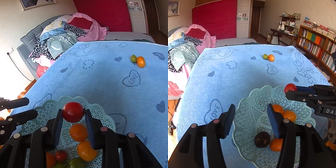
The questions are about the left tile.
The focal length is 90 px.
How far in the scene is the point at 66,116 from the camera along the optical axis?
0.110 m

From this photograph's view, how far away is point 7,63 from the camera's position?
1.241 meters

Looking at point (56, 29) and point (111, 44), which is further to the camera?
point (56, 29)

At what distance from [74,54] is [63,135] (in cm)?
40.7

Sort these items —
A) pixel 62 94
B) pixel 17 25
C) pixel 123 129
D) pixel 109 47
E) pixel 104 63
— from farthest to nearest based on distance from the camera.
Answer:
pixel 17 25 → pixel 109 47 → pixel 104 63 → pixel 62 94 → pixel 123 129

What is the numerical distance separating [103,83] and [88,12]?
3.347 m

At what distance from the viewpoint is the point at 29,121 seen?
0.182 metres

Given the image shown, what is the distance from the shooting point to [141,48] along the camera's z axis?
37.6cm

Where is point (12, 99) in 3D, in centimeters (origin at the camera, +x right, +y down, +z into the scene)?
(-145.1, 30.6, 144.1)

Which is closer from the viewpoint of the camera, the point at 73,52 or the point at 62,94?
the point at 62,94

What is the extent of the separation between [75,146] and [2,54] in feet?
6.132

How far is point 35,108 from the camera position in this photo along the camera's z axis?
0.629 ft

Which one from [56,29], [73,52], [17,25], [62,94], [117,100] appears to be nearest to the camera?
[117,100]

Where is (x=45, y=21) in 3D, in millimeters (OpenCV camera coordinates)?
(-794, -1423, 1576)

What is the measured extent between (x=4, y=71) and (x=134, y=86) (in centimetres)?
190.1

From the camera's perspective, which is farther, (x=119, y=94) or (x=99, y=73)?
(x=99, y=73)

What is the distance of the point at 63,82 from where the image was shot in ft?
1.093

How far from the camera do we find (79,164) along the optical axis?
116mm

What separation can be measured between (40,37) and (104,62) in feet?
3.850

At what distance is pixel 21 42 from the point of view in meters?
1.378

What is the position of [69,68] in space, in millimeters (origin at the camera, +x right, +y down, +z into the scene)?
(-61, -66, 387)

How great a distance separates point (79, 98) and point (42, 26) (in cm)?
197.9

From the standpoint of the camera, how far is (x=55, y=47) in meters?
0.985
